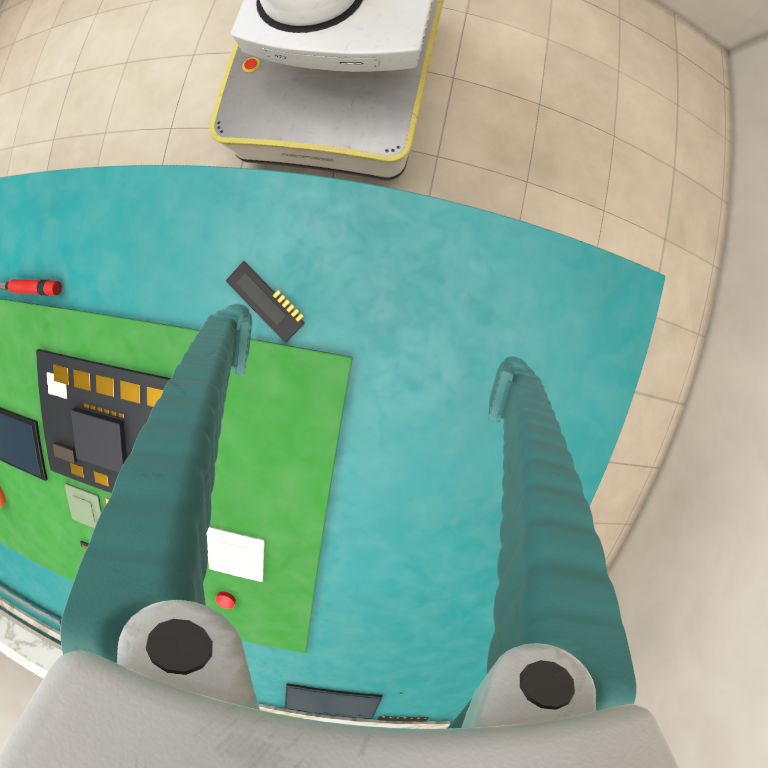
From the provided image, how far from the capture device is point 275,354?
1.546 feet

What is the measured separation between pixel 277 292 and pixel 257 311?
0.115ft

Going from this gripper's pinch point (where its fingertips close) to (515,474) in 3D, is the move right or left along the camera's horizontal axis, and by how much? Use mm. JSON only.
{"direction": "right", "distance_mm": 59}

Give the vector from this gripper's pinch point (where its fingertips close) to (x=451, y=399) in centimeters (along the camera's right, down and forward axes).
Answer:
(9.5, 4.0, 20.0)

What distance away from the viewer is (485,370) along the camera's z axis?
1.613 feet

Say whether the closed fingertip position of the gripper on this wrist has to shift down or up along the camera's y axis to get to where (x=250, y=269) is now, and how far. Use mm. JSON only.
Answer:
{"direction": "up", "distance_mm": 118}

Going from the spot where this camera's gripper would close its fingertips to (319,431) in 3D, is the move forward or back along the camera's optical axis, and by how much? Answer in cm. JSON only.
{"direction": "forward", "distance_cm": 20.0}

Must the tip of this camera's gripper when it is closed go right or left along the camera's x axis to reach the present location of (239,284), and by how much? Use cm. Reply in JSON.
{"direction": "left", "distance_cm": 16.7}

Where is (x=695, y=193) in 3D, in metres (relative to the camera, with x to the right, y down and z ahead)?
(1.224, -0.748, 1.081)

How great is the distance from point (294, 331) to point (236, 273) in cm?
10.3

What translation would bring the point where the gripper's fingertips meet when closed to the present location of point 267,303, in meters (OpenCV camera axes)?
(-0.132, -0.077, 0.153)

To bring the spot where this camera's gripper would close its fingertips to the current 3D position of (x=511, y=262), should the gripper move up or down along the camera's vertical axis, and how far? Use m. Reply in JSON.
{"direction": "up", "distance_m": 0.130}

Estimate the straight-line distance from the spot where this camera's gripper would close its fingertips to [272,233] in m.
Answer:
0.243

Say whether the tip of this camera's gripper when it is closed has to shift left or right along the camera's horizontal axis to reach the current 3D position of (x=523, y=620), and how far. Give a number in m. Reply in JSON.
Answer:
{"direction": "right", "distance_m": 0.037}

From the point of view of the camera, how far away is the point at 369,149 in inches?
32.14

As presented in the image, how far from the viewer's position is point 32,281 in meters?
0.415

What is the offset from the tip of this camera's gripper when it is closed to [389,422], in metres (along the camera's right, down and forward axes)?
(0.015, 0.070, 0.207)

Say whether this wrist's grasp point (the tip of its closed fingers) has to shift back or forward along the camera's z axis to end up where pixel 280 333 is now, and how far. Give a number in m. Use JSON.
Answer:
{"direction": "forward", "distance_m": 0.166}

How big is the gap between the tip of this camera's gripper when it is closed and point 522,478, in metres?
0.191

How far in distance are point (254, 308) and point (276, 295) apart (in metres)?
0.033
